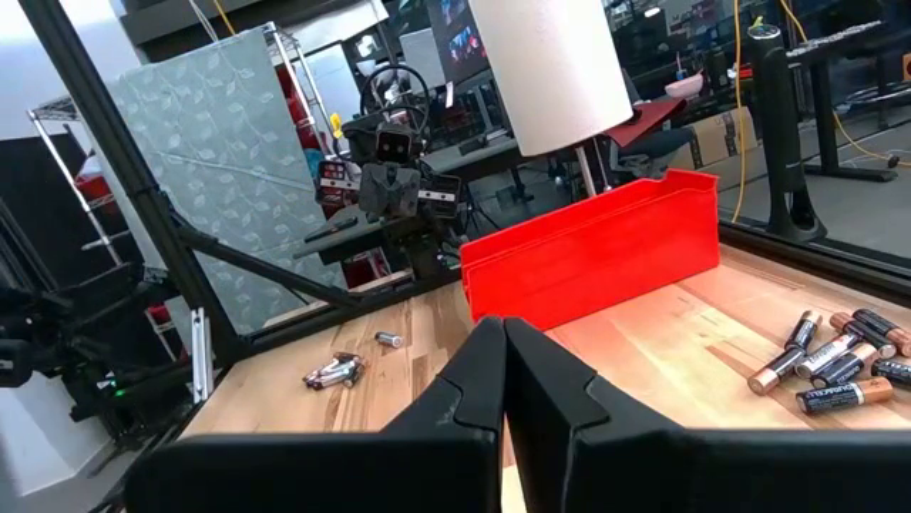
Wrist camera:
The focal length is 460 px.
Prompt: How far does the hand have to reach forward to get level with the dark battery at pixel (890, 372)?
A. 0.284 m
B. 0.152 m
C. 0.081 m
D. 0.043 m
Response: B

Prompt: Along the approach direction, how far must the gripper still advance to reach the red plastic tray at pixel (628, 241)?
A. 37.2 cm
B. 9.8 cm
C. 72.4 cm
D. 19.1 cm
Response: A

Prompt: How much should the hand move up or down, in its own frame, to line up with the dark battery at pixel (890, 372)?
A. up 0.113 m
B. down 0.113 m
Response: B

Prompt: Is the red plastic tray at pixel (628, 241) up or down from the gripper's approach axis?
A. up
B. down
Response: B

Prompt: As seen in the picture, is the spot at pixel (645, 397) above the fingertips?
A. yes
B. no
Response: B

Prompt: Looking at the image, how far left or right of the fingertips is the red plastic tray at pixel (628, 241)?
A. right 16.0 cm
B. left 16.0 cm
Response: A

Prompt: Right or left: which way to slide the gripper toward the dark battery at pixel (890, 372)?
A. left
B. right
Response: B

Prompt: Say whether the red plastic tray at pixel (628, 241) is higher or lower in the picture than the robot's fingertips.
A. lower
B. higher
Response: B

